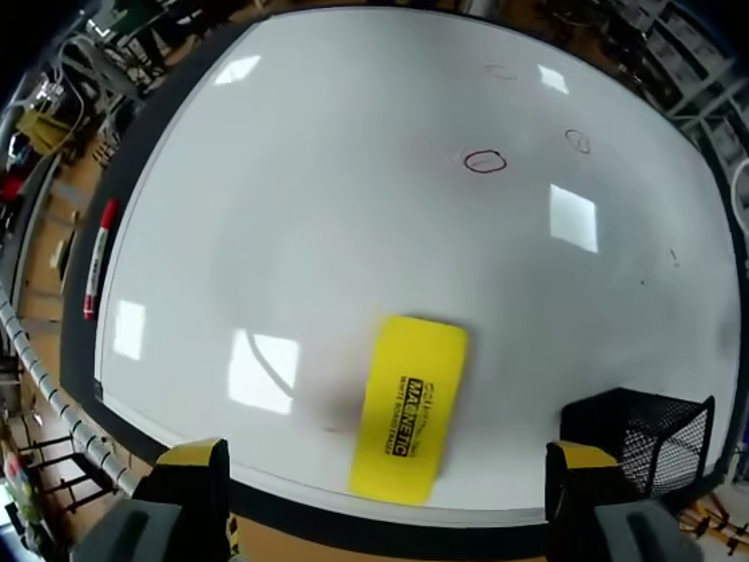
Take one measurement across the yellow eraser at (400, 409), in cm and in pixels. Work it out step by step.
True span ≈ 4.8 cm
Edges: (364, 401), (449, 420)
Span in the image = √((449 - 364)² + (420 - 401)²) = 87 px
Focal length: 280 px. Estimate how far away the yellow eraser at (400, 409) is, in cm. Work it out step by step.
Depth = focal length · true span / span in the image = 280 · 4.8 / 87 = 15.4 cm
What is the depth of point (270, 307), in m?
0.179
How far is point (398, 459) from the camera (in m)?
0.145
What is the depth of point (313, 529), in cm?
17.2
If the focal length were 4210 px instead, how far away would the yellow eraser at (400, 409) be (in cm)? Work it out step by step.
Depth = focal length · true span / span in the image = 4210 · 4.8 / 87 = 232.3 cm
